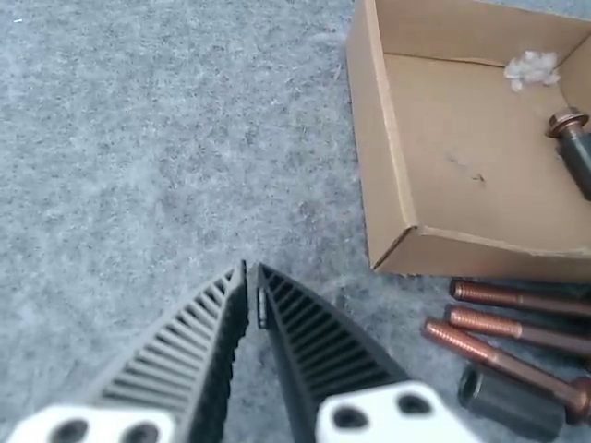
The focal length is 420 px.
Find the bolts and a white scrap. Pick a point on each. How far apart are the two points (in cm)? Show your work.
Bolts: pixel (517, 299), depth ≈ 18.9 cm
White scrap: pixel (531, 67), depth ≈ 26.3 cm
Difference across the image ≈ 14.1 cm
Depth difference = 26.3 − 18.9 = 7.4 cm
Distance = √(difference across the image² + depth difference²) = √(14.1² + 7.4²) = 15.9 cm
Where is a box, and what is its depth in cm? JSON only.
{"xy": [443, 176], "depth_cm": 22.4}
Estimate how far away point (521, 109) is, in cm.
25.7
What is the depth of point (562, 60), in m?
0.269
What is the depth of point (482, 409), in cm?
16.4
